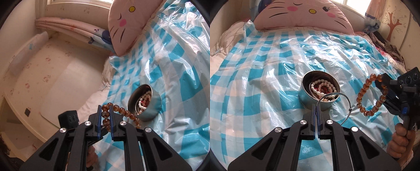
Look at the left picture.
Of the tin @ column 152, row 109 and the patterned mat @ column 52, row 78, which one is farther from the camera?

patterned mat

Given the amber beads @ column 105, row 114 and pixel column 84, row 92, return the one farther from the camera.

pixel column 84, row 92

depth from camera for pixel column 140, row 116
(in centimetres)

18.0

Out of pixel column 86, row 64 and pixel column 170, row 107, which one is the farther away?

pixel column 86, row 64

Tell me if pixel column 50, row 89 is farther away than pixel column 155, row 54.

yes

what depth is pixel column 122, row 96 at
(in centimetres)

43.2

